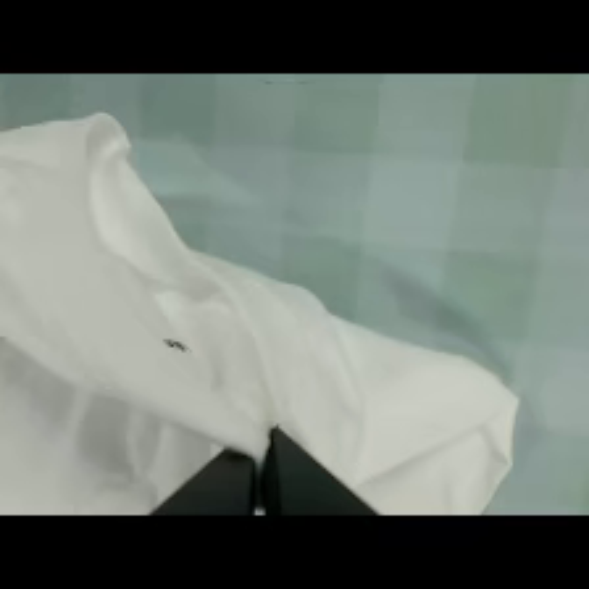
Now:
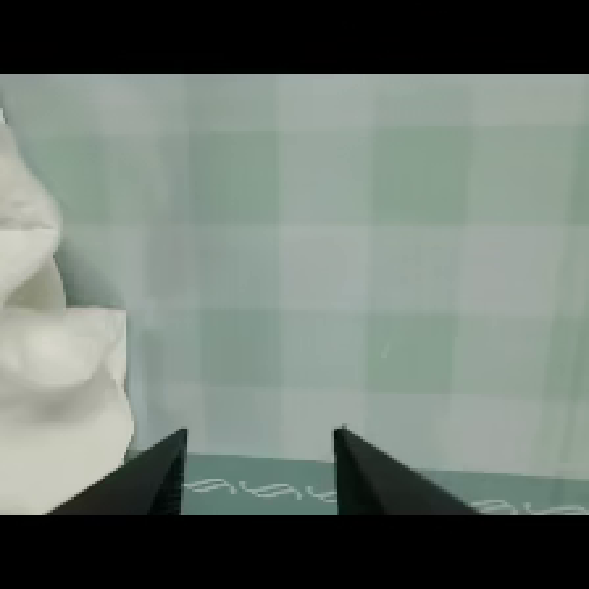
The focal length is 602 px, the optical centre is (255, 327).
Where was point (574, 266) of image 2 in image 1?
out of view
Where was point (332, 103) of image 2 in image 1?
out of view
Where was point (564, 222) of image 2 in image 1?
out of view
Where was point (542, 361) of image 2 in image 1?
out of view
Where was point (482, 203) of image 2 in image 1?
out of view
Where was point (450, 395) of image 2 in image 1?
out of view
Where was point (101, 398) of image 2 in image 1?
hidden
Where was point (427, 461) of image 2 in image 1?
out of view
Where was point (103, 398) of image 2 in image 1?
hidden
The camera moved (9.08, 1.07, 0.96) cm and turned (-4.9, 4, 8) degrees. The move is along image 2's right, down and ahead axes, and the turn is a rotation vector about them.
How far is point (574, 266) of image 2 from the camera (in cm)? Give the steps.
Match in image 1: out of view, so can't triangulate
Depth ≈ 27.6 cm
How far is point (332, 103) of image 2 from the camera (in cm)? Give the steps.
Match in image 1: out of view, so can't triangulate
Depth ≈ 26.8 cm
